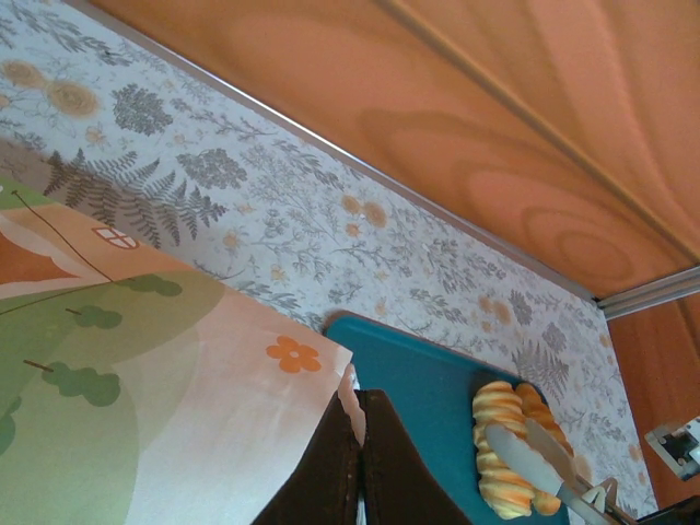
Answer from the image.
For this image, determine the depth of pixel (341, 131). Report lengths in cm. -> 60
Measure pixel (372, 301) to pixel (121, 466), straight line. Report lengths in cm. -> 33
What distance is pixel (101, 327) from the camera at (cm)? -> 24
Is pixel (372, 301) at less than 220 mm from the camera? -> no
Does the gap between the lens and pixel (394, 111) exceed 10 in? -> yes
